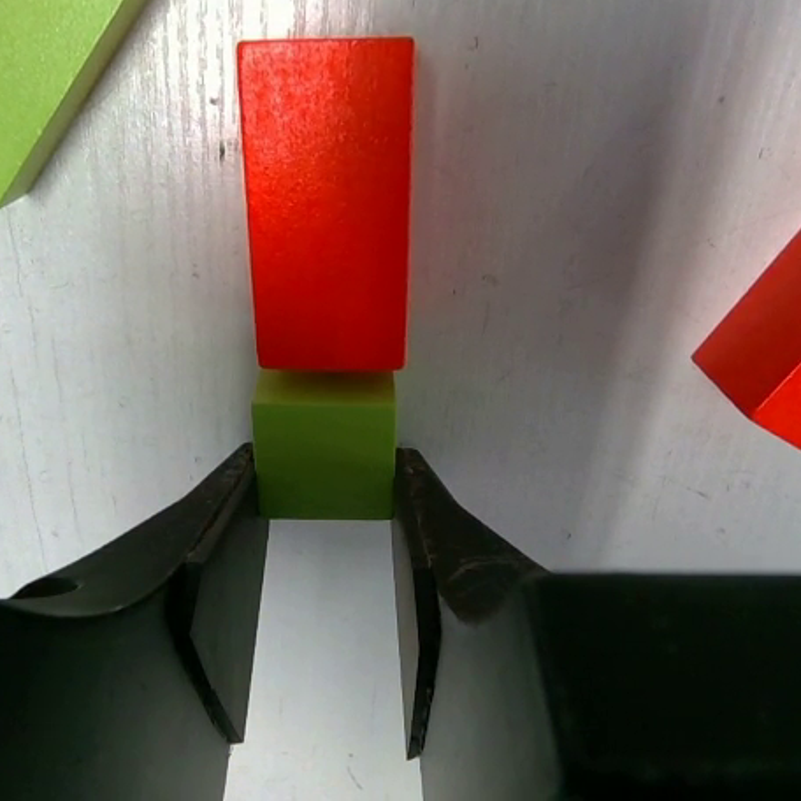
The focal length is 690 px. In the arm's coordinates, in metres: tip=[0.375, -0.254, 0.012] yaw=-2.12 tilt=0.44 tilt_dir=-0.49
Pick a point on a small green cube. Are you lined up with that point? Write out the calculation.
Small green cube: at (324, 427)
Going straight down, the gripper lands at: (330, 463)
Gap right in the picture ≈ 0.001 m
Gap up in the picture ≈ 0.021 m
Picture right, in the arm's axes = (cos(yaw), sin(yaw)) = (cos(-2.12), sin(-2.12)) = (-0.522, -0.853)
Picture up, in the arm's axes = (-sin(yaw), cos(yaw)) = (0.853, -0.522)
Move = gap right * picture right + gap up * picture up = 0.001 * (-0.522, -0.853) + 0.021 * (0.853, -0.522) = (0.017, -0.012) m
Goal = tip + move = (0.375, -0.254) + (0.017, -0.012) = (0.392, -0.266) m
Length of the move = sqrt(0.017^2 + (-0.012)^2) = 0.021 m
Lined up (within 0.02 m)? 0.021 >= 0.02, so no
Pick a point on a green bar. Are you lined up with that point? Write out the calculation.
Green bar: at (7, 41)
Going straight down, the gripper lands at: (330, 463)
Gap right in the picture ≈ -0.047 m
Gap up in the picture ≈ 0.083 m
Picture right, in the arm's axes = (cos(yaw), sin(yaw)) = (cos(-2.12), sin(-2.12)) = (-0.522, -0.853)
Picture up, in the arm's axes = (-sin(yaw), cos(yaw)) = (0.853, -0.522)
Move = gap right * picture right + gap up * picture up = -0.047 * (-0.522, -0.853) + 0.083 * (0.853, -0.522) = (0.095, -0.003) m
Goal = tip + move = (0.375, -0.254) + (0.095, -0.003) = (0.470, -0.257) m
Length of the move = sqrt(0.095^2 + (-0.003)^2) = 0.095 m
Lined up (within 0.02 m)? 0.095 >= 0.02, so no
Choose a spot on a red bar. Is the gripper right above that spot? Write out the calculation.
Red bar: at (324, 102)
Going straight down, the gripper lands at: (330, 463)
Gap right in the picture ≈ 0.002 m
Gap up in the picture ≈ 0.074 m
Picture right, in the arm's axes = (cos(yaw), sin(yaw)) = (cos(-2.12), sin(-2.12)) = (-0.522, -0.853)
Picture up, in the arm's axes = (-sin(yaw), cos(yaw)) = (0.853, -0.522)
Move = gap right * picture right + gap up * picture up = 0.002 * (-0.522, -0.853) + 0.074 * (0.853, -0.522) = (0.062, -0.040) m
Goal = tip + move = (0.375, -0.254) + (0.062, -0.040) = (0.437, -0.294) m
Length of the move = sqrt(0.062^2 + (-0.040)^2) = 0.074 m
Lined up (within 0.02 m)? 0.074 >= 0.02, so no
